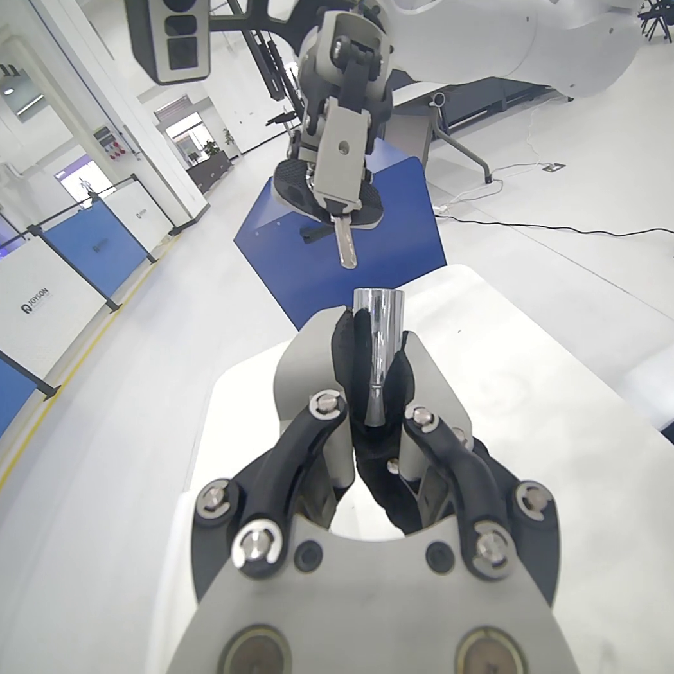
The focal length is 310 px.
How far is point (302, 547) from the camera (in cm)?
6.1
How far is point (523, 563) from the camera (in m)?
0.06
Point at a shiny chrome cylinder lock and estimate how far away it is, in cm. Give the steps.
Position in the image: (377, 329)
Edge pixels: (373, 427), (379, 288)
Span in the image = sqrt((379 - 373)**2 + (427 - 288)**2) = 139 px
Actual span ~ 5.2 cm
Distance from the camera = focal length * actual span / span in the image = 310 * 5.2 / 139 = 11.6 cm
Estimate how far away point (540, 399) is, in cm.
37.3
